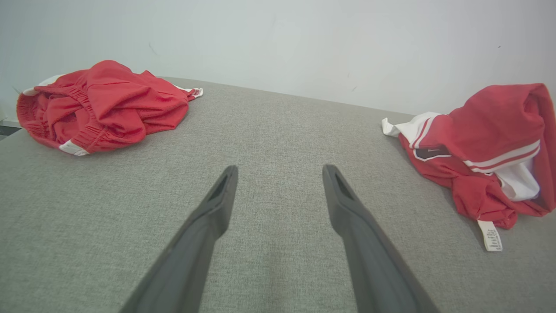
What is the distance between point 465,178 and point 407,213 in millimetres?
91

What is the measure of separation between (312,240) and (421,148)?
0.20 metres

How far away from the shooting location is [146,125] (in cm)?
25.3

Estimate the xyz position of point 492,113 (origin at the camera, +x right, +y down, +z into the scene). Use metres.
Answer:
(0.236, -0.047, 0.222)

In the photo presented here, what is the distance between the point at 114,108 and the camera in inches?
8.88

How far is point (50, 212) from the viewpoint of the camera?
165 millimetres

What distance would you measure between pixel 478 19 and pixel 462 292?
71.5 centimetres

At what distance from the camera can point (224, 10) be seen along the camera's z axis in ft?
1.73

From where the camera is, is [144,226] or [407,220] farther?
[407,220]

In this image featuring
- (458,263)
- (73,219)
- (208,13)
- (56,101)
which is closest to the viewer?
(73,219)

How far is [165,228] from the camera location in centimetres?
17.2

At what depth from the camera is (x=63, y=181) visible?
189mm

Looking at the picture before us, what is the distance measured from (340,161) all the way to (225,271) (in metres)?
0.18

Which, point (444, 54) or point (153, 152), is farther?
point (444, 54)

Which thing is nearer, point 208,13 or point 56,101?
point 56,101

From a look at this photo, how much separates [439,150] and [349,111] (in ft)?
0.63

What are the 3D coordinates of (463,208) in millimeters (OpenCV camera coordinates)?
(210, 58, 227)

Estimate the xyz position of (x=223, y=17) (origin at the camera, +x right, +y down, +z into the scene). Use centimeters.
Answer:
(-13.8, -35.0, 53.4)

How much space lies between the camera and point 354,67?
1.987 feet

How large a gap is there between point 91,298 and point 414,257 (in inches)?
10.18

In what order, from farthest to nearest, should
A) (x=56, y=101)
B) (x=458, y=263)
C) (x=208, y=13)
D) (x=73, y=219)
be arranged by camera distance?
(x=208, y=13) > (x=56, y=101) > (x=458, y=263) > (x=73, y=219)

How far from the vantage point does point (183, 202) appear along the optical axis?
0.19 metres

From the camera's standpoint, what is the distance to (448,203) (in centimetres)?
24.0
